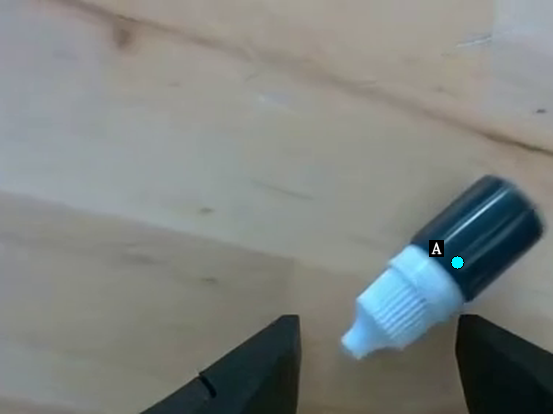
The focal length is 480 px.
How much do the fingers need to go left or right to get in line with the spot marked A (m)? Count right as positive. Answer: 0.013
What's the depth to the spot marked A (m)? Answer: 0.098
